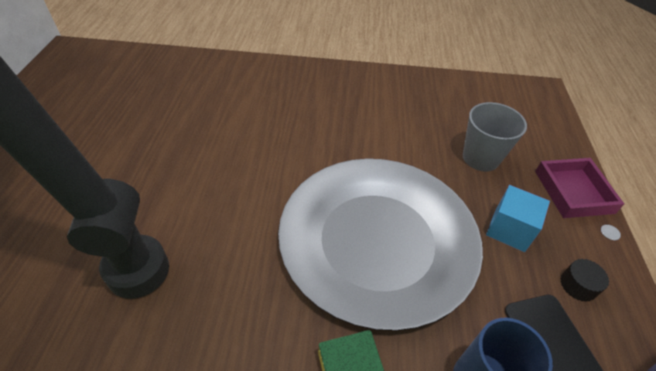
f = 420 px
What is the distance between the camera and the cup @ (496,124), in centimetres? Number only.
66.3
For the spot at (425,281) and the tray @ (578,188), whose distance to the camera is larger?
tray @ (578,188)
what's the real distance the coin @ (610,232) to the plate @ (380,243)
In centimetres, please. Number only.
32.7
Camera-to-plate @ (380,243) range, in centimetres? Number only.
56.2
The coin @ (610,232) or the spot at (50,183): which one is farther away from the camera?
coin @ (610,232)
